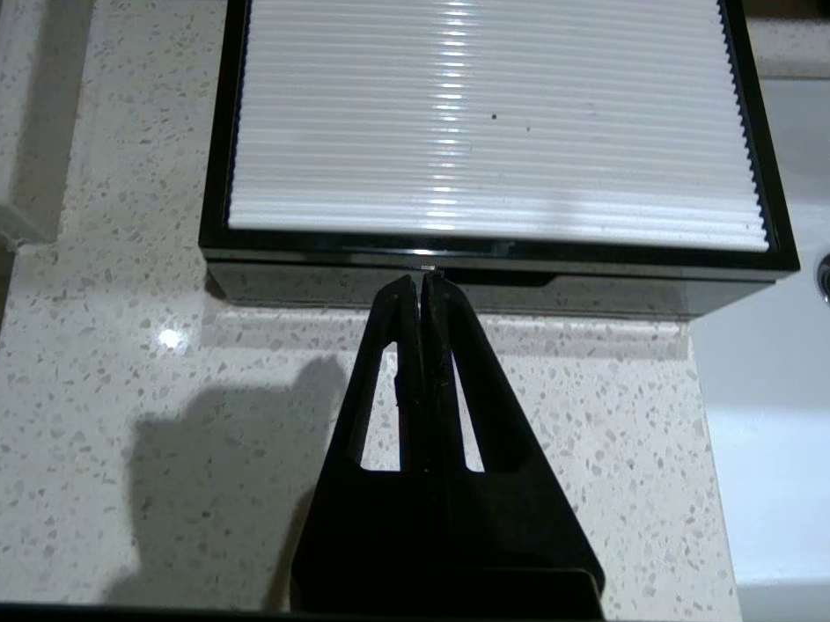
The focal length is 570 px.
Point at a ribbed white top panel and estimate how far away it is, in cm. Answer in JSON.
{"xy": [494, 130], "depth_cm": 22.5}
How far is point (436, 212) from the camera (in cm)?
21.0
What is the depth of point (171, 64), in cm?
29.4
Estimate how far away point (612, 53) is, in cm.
24.5
